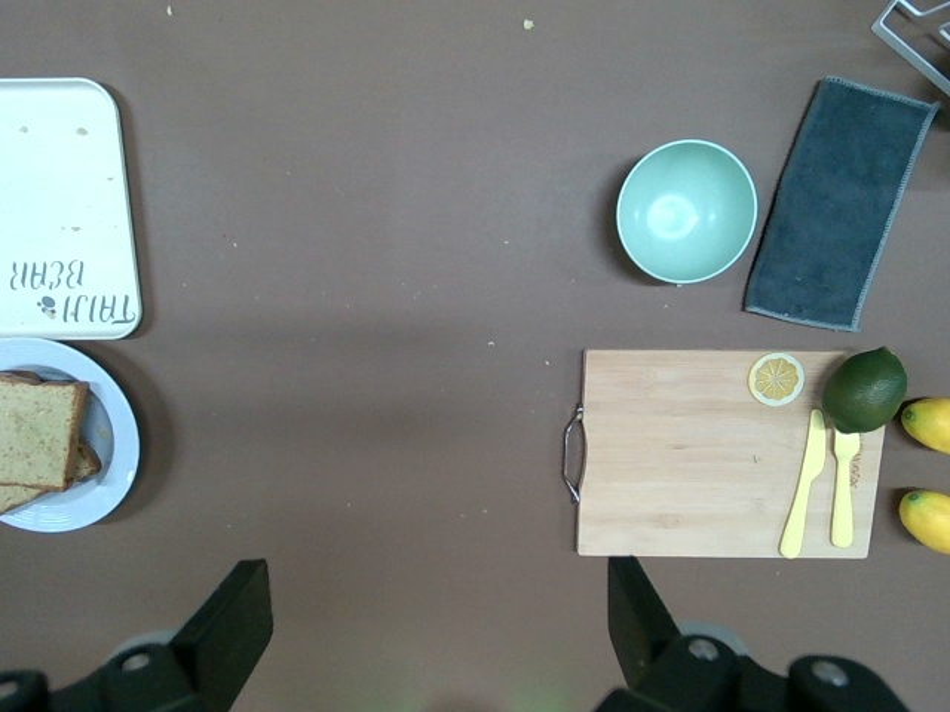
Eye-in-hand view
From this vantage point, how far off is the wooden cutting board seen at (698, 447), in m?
0.624 metres
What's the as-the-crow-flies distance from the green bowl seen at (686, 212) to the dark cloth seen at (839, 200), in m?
0.158 metres
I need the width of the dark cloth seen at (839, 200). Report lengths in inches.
5.0 inches
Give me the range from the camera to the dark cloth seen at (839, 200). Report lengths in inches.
22.9 inches
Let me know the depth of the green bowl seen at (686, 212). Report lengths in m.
0.582 metres
